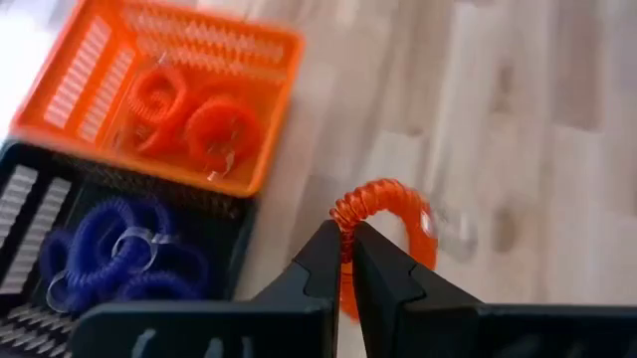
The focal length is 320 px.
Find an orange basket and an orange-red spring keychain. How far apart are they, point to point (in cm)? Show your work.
Orange basket: pixel (124, 35), depth ≈ 24.3 cm
Orange-red spring keychain: pixel (354, 208), depth ≈ 10.2 cm
Difference across the image ≈ 20.1 cm
Depth difference = 24.3 - 10.2 = 14.1 cm
Straight-line distance = sqrt(difference across the image^2 + depth difference^2) = sqrt(20.1^2 + 14.1^2) = 24.6 cm
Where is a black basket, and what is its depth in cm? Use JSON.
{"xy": [54, 184], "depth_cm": 21.7}
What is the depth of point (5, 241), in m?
0.198
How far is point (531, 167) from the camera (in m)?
0.263
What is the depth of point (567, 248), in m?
0.246
